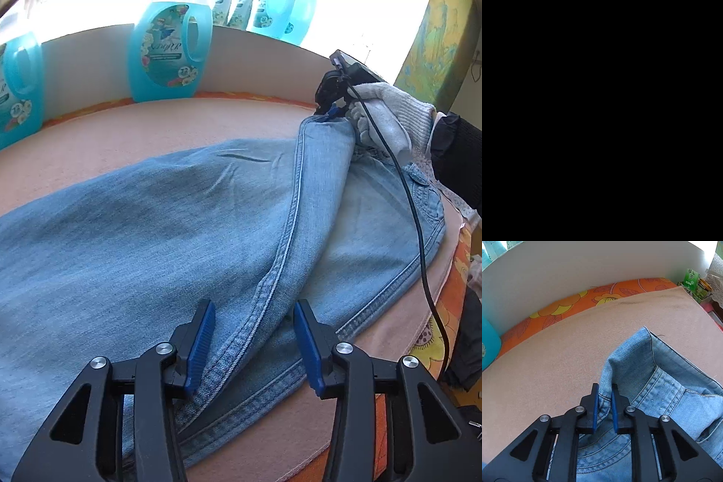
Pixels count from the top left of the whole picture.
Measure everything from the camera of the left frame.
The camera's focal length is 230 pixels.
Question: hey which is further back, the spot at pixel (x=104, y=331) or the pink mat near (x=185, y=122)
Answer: I'd go with the pink mat near (x=185, y=122).

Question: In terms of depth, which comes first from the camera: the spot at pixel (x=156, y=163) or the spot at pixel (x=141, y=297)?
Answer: The spot at pixel (x=141, y=297) is nearer.

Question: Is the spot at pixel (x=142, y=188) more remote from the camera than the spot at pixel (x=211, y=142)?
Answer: No

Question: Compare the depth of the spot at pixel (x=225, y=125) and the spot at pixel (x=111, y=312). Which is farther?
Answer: Looks like the spot at pixel (x=225, y=125).

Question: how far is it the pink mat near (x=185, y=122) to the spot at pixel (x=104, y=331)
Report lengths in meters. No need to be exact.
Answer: Around 0.29 metres.

